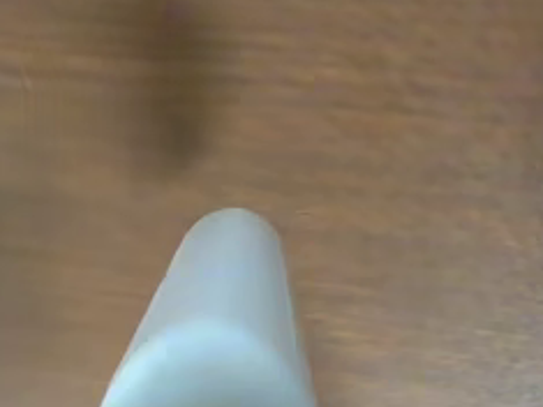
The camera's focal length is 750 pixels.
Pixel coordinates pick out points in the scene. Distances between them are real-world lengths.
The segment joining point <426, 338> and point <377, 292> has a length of 2.1 cm.
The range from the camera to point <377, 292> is 24.2 cm.
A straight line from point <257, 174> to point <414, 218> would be 5.0 cm long.
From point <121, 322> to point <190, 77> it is 8.6 cm.
